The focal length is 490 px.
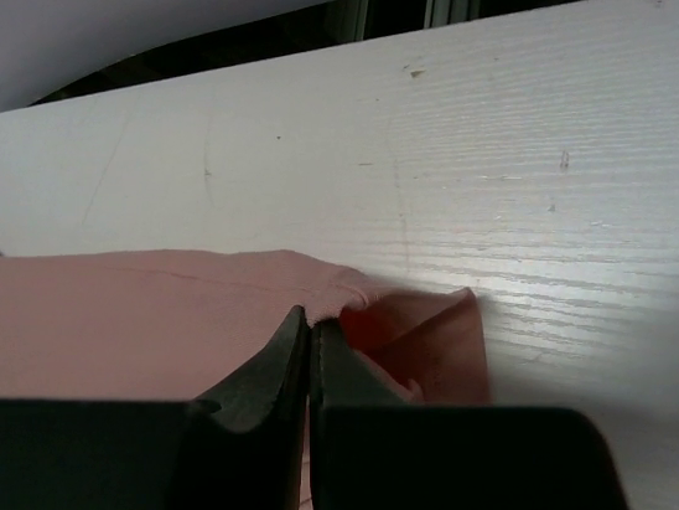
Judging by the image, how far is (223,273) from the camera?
0.886 ft

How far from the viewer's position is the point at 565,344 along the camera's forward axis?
182 mm

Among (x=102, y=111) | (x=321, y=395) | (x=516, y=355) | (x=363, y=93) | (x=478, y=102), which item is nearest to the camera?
(x=321, y=395)

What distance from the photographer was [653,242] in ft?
0.568

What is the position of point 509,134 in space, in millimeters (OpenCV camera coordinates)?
(71, -50, 204)

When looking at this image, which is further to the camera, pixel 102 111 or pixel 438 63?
pixel 102 111

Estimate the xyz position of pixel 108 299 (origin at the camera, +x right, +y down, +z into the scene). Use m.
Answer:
(-0.150, 0.029, 0.311)

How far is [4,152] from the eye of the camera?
41.3 centimetres

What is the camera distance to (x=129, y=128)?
33.2 centimetres

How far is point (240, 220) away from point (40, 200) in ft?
0.683

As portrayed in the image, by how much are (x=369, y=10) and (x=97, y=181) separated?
0.218m

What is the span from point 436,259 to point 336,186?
6.4 centimetres

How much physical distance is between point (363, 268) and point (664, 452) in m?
0.133

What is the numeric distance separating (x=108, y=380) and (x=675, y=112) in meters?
0.322

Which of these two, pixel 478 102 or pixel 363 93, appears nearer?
pixel 478 102

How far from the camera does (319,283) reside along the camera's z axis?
0.238 meters

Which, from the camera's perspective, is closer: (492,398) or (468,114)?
(492,398)

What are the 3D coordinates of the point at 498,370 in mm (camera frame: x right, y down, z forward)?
(63, 46, 192)

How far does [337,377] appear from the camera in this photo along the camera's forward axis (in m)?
0.089

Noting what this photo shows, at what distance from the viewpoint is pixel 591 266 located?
0.596ft

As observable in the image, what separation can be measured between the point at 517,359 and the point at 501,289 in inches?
1.10

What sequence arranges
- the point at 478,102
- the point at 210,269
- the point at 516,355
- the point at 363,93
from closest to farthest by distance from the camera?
the point at 516,355
the point at 478,102
the point at 363,93
the point at 210,269

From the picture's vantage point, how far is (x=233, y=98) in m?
0.285
